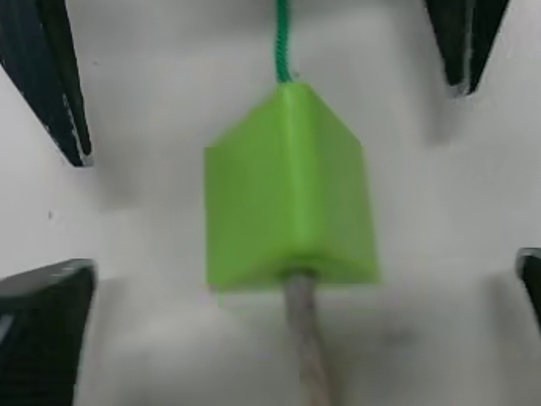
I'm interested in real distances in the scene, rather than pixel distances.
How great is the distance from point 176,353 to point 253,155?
0.038 m

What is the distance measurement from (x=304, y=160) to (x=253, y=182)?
1.2cm

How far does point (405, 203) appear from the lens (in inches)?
4.83

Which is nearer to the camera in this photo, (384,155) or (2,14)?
(2,14)

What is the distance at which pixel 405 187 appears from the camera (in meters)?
0.124

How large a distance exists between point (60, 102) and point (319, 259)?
0.155ft

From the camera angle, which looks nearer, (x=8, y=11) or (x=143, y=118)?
(x=8, y=11)

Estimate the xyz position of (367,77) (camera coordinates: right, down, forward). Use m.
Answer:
(0.021, -0.027, 0.133)

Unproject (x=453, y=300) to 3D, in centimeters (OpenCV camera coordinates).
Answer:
(3.4, 1.8, 11.5)

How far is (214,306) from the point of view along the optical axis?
4.47 inches

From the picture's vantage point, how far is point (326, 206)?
0.093 m

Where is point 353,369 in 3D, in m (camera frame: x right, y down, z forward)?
(0.015, 0.030, 0.109)

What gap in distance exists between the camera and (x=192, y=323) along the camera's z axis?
112 millimetres

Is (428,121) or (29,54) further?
(428,121)

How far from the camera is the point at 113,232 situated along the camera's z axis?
119 millimetres

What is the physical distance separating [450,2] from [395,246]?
0.045 meters

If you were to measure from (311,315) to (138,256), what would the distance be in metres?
0.035

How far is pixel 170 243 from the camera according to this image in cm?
11.8

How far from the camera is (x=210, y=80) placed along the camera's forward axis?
0.132 metres

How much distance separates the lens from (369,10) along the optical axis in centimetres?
13.9

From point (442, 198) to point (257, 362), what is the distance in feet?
0.161
